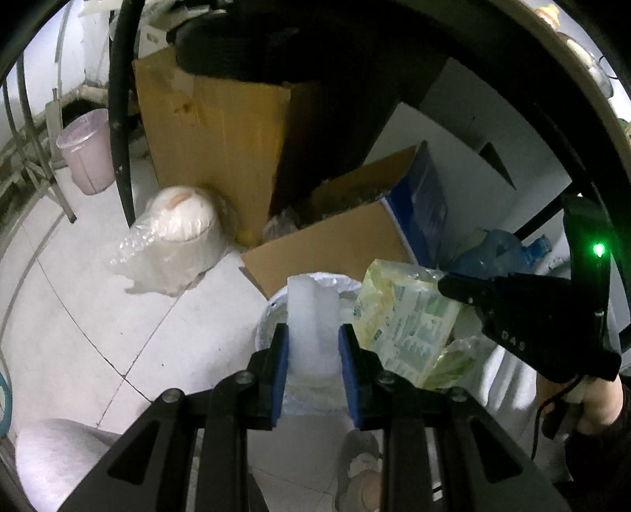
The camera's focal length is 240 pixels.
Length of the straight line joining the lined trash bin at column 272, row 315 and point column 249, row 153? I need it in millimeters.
about 299mm
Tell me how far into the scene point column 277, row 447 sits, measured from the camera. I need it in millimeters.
about 462mm
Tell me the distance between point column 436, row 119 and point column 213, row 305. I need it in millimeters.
about 905mm
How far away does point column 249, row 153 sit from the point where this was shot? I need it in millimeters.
about 411mm
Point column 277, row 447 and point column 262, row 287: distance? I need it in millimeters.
about 409mm
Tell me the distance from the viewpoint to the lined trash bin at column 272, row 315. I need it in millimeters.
about 357mm
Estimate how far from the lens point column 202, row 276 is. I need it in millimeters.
about 609mm
